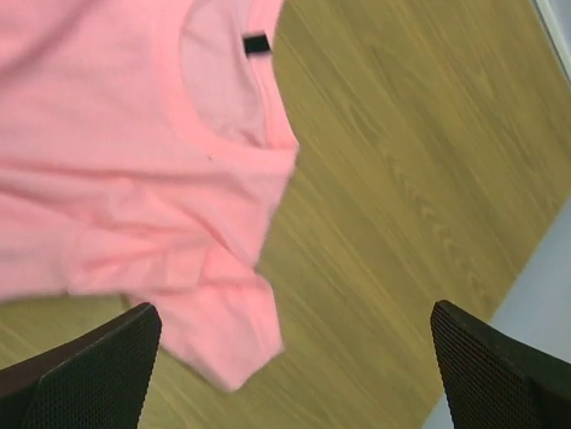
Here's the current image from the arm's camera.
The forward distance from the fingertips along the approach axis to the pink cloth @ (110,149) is 17.4 cm.
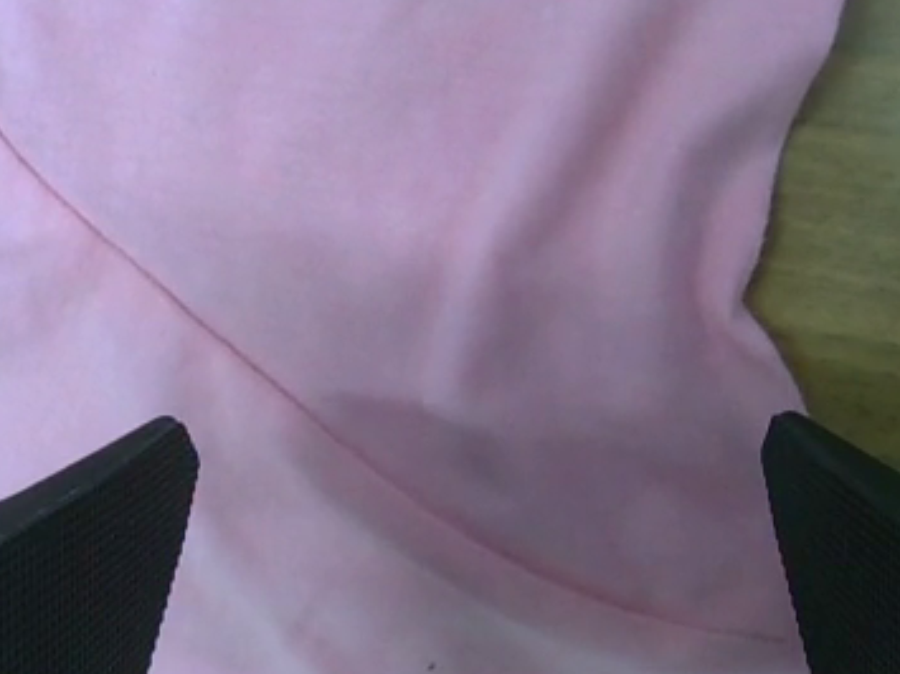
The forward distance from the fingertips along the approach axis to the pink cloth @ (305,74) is 6.0 cm.
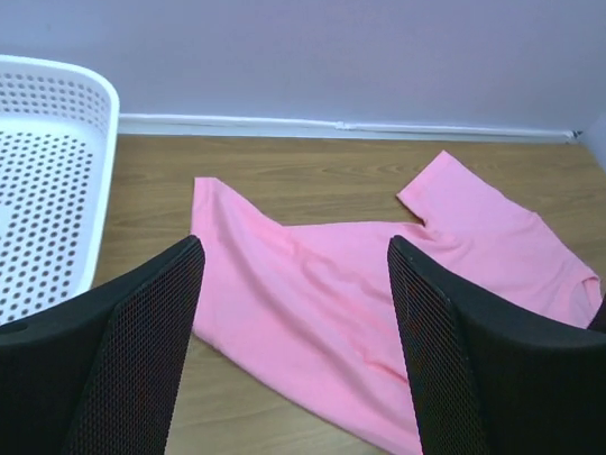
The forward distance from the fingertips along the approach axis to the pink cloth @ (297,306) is 13.7 cm.
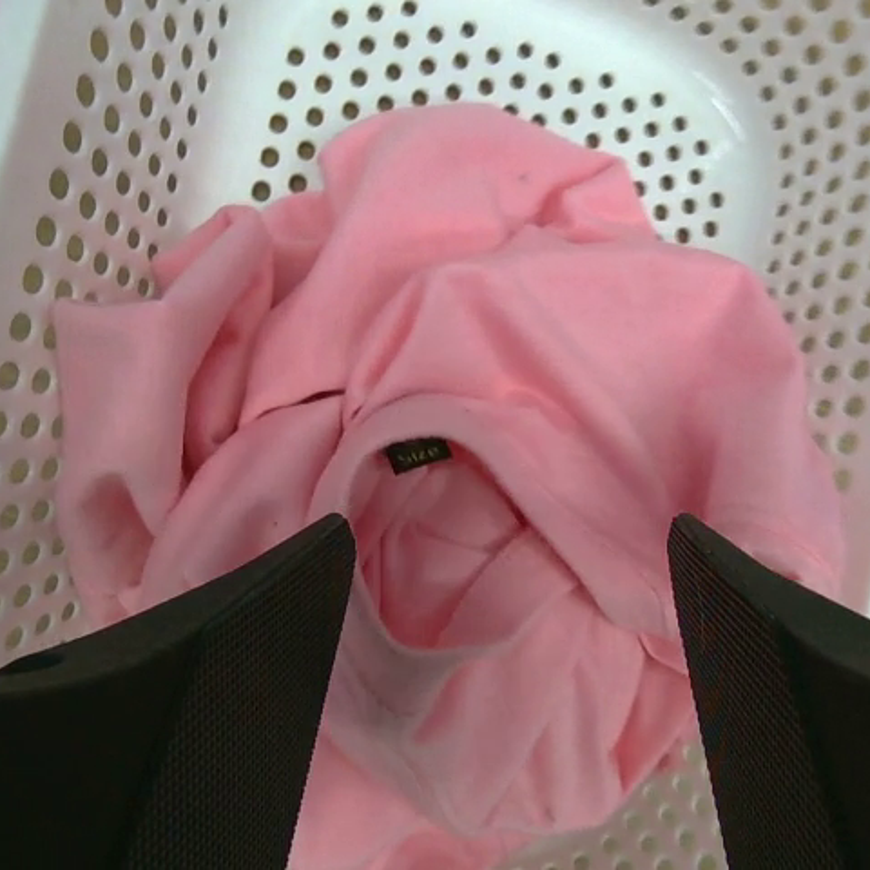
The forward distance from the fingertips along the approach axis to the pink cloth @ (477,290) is 7.5 cm.
